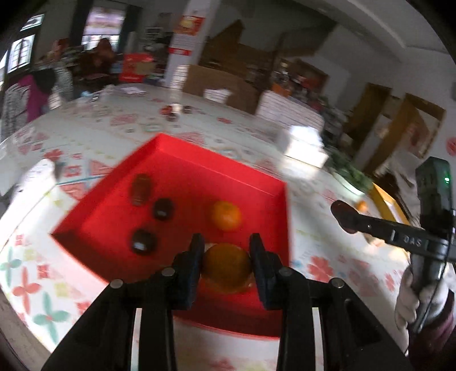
To pick up the yellow-orange round fruit @ (225, 214), how wide is it across in inches?

1.4 in.

I want to know how far the shallow red plastic tray is from the camera. Report lengths in inches.

10.4 in.

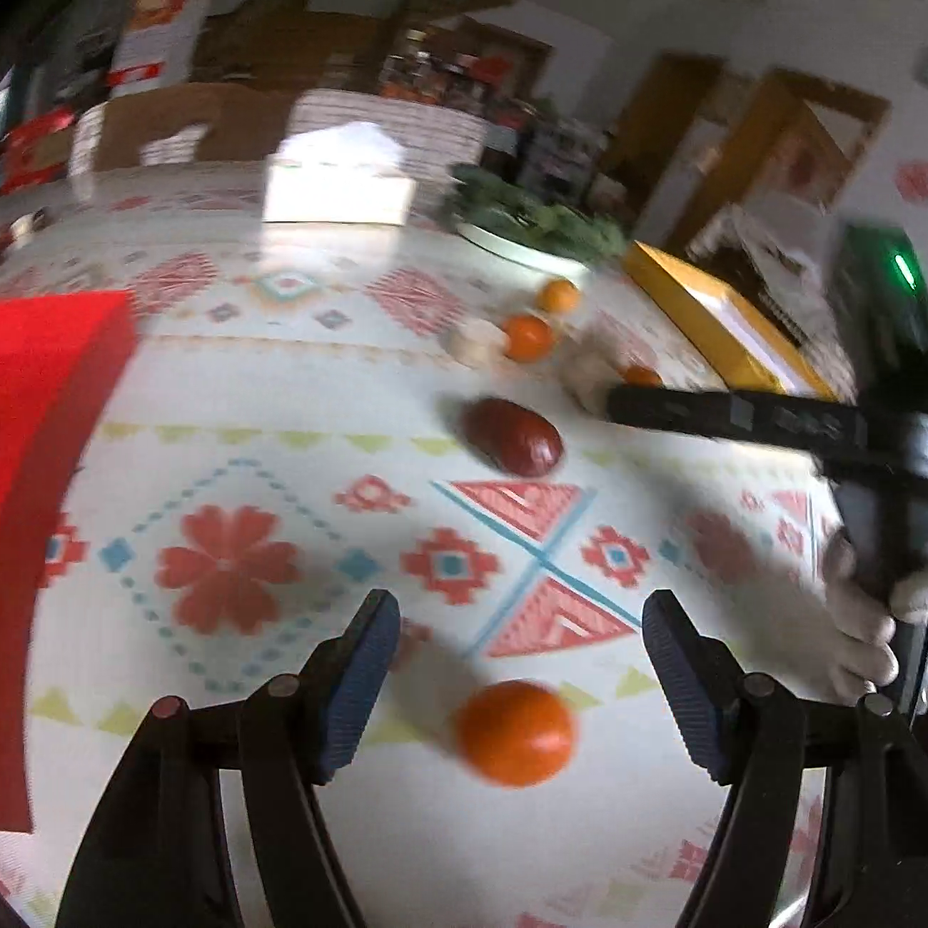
To pick up the dark fruit @ (518, 440), how wide is it across in inches?

1.1 in.

I want to know how far the round orange fruit @ (515, 729) is from the camera. Report lengths in inches.

4.1 in.

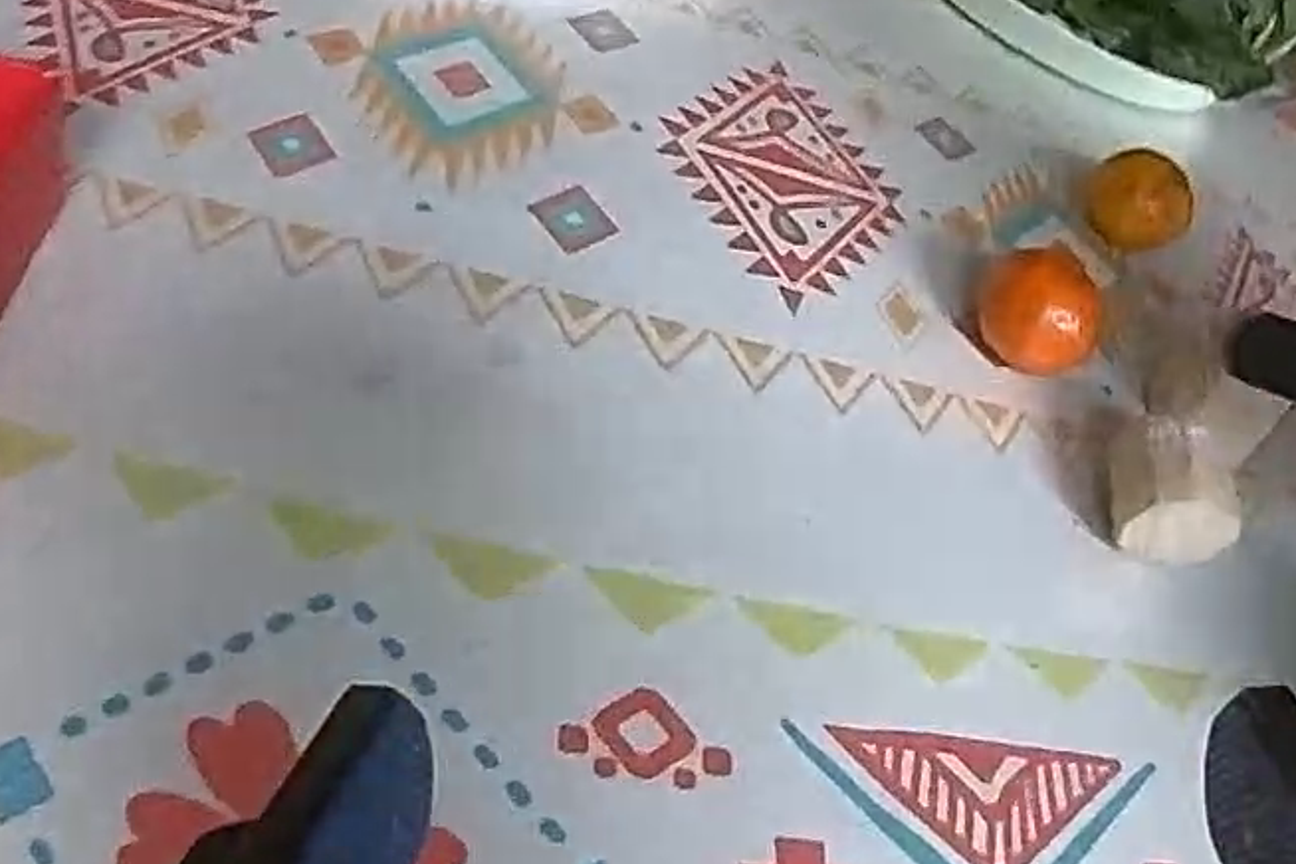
I want to know how far the yellow-orange round fruit @ (1043, 304) is from the camera. Report lengths in inches.

11.8 in.

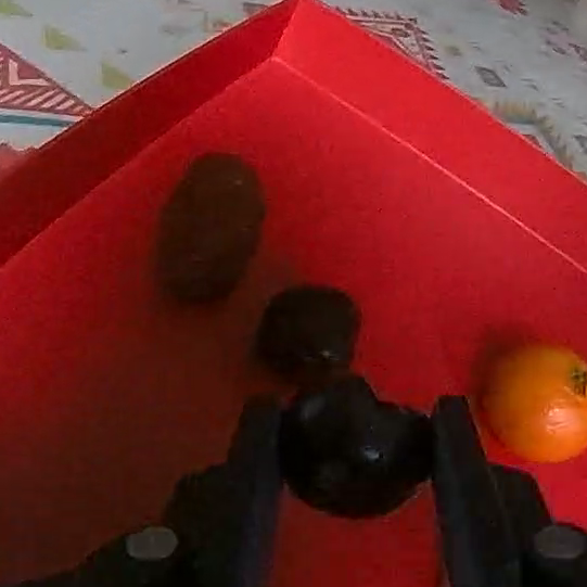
I want to know how far the red tray is from the camera. Report lengths in inches.

5.2 in.

